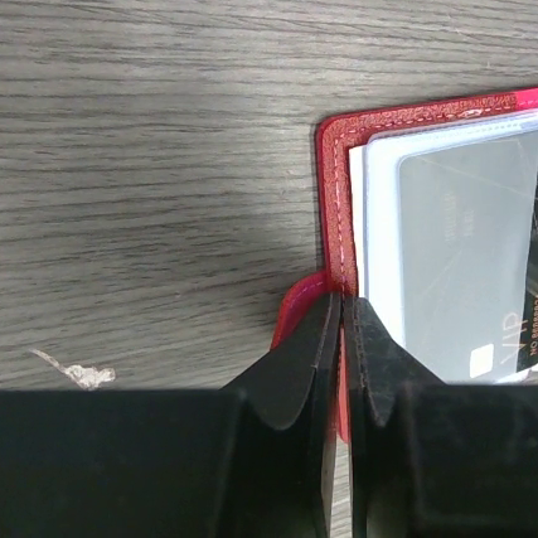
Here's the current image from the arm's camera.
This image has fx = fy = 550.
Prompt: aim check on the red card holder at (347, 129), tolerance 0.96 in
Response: No.

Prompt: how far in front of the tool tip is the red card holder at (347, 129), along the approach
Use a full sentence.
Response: The approach depth from the fingertips to the red card holder at (347, 129) is about 0.9 in.

